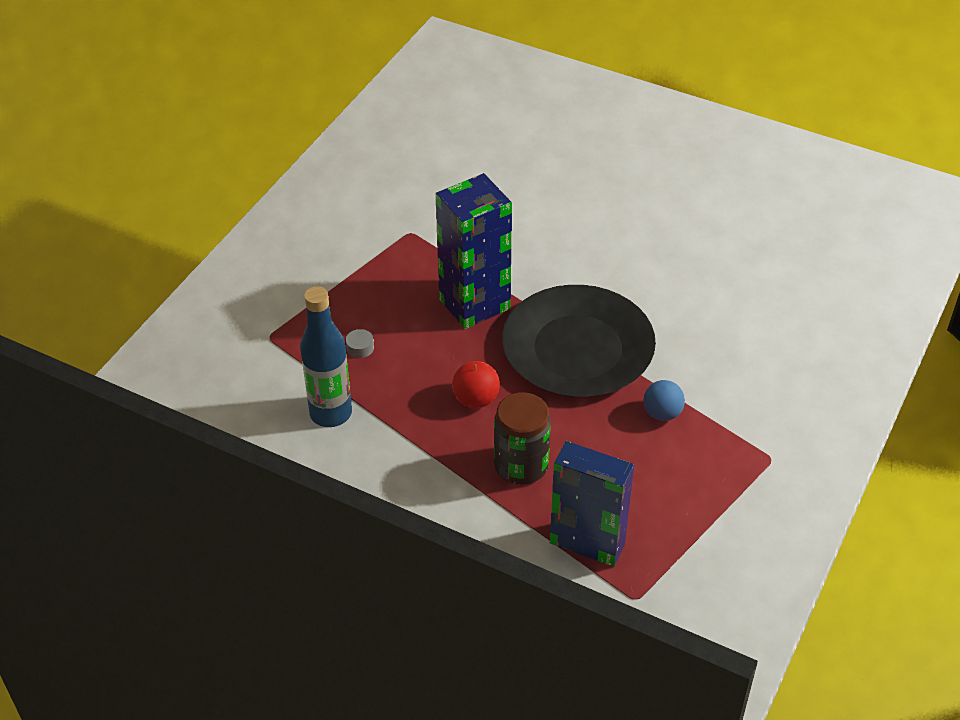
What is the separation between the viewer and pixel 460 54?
102.83 inches

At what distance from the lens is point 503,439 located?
6.231 feet

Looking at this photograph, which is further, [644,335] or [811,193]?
[811,193]

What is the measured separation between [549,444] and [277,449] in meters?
0.376

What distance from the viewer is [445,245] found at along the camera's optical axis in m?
2.085

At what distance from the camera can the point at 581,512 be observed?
1.818 meters

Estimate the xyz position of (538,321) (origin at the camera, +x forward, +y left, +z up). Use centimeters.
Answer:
(215.3, -8.6, 5.7)

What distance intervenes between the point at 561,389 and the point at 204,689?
2.070 ft

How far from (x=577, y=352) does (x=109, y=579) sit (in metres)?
0.748

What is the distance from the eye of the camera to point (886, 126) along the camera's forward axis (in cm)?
363.6

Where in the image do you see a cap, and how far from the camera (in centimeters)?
(359, 343), 211.0 centimeters

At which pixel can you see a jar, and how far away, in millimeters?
(522,438), 1889 millimeters

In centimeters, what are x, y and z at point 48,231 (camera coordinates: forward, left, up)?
(339.3, 100.0, 29.8)

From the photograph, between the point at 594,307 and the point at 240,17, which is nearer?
the point at 594,307

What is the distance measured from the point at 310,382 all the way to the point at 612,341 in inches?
17.86

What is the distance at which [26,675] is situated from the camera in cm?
211.3

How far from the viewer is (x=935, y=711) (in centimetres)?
255.3

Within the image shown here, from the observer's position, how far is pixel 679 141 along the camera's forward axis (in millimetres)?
2446

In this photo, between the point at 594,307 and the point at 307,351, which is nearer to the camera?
the point at 307,351
